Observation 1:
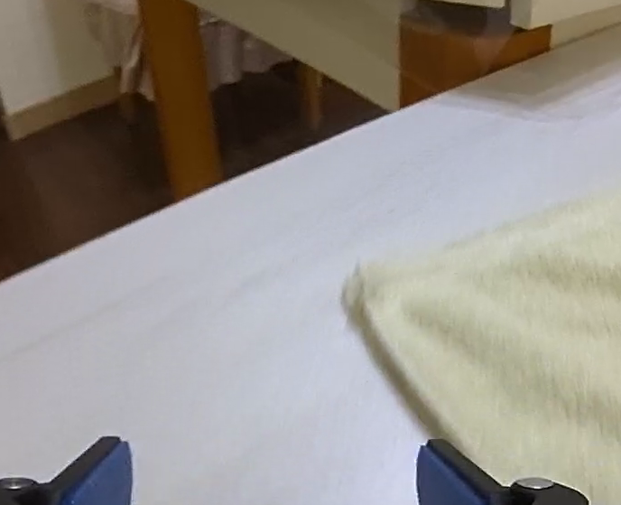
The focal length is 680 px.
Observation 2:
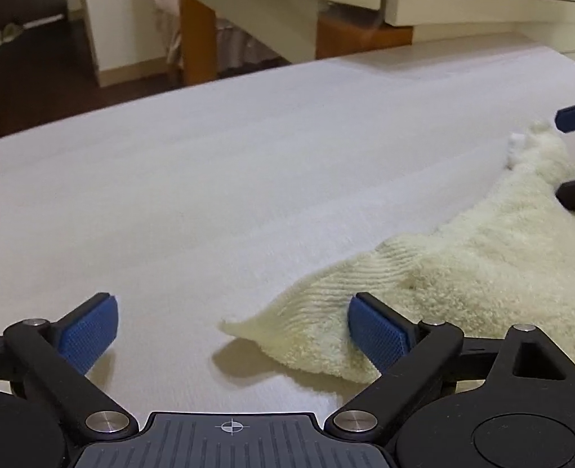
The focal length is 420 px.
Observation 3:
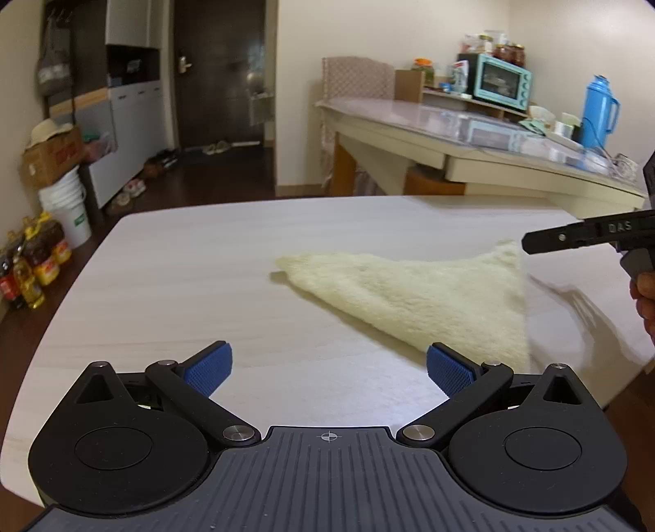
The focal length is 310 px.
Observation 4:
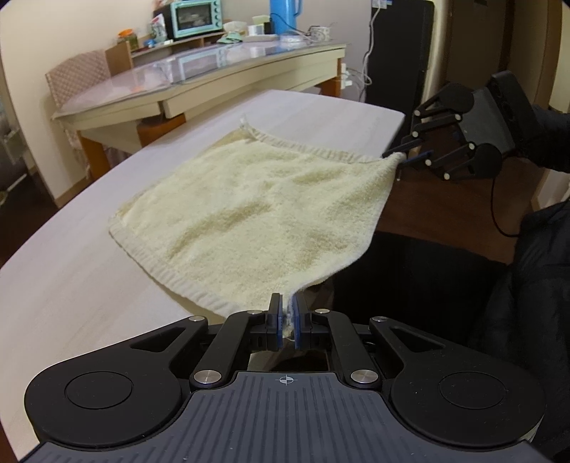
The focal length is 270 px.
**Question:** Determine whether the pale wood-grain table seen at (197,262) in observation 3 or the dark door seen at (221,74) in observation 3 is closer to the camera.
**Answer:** the pale wood-grain table

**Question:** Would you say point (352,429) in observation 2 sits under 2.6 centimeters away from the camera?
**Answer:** no

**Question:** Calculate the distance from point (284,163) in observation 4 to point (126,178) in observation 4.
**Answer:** Looks like 25.0 centimeters.

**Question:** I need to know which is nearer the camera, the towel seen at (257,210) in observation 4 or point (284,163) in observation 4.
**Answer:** Should be the towel seen at (257,210) in observation 4.

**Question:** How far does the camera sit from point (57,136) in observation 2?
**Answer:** I'd estimate 27.8 centimeters.

